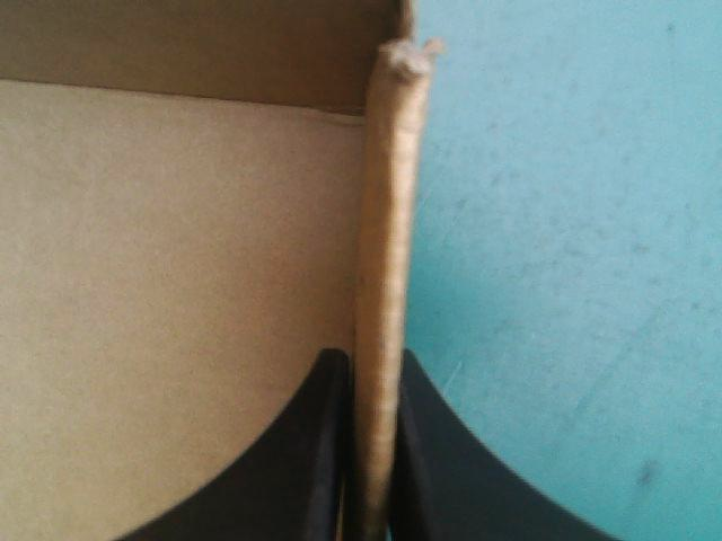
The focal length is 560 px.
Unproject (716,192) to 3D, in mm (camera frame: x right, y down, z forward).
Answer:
(109, -16, 171)

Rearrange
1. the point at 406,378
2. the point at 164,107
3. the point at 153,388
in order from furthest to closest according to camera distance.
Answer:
the point at 153,388
the point at 164,107
the point at 406,378

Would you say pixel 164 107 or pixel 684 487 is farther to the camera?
pixel 684 487

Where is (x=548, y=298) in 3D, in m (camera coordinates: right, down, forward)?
(0.059, 0.017, 0.176)

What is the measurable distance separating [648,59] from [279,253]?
0.406 feet

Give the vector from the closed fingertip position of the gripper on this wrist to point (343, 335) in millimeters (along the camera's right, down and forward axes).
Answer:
(-6, -4, 49)

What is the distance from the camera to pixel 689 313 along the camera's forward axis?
0.575 feet

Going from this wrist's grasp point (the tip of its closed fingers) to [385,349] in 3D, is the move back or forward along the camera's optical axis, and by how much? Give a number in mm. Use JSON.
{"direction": "back", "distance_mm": 34}

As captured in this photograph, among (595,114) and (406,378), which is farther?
(595,114)

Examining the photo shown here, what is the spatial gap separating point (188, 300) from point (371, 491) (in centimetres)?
10.2

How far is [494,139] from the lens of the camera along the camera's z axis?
0.170 metres

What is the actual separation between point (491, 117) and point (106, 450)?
0.526 feet

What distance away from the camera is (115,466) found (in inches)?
7.13

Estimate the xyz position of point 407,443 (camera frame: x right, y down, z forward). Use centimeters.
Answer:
(0.7, 2.9, 8.3)

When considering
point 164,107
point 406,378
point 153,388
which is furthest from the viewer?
point 153,388

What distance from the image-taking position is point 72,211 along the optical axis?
0.556 ft

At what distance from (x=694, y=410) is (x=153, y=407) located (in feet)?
0.563

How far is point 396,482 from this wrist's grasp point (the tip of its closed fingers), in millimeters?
34

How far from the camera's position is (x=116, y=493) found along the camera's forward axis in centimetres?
18.2

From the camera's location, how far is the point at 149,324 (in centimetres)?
17.5

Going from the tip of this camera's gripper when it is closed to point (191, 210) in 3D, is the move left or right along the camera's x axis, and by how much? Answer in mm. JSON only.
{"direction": "left", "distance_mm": 51}

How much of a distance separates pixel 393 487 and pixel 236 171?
0.327 feet

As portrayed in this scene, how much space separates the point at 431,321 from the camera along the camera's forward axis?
17.7 centimetres

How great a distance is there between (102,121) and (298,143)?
0.057 m

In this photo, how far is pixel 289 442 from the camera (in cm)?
8.2

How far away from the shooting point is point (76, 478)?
0.181 meters

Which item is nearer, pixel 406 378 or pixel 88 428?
pixel 406 378
